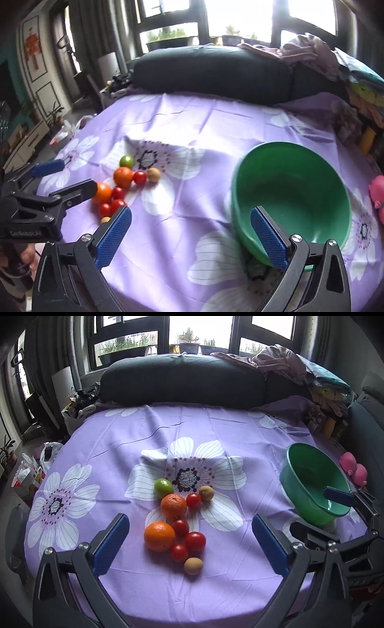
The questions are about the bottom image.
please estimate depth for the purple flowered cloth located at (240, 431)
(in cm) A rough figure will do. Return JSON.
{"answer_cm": 42}
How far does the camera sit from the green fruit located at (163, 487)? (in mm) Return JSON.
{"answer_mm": 250}
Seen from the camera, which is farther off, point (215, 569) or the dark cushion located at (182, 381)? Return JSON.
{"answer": "dark cushion located at (182, 381)"}
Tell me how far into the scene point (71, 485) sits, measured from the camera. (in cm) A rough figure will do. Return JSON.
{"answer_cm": 25}
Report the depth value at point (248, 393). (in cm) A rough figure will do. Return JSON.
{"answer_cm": 54}
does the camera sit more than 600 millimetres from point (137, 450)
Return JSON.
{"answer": false}
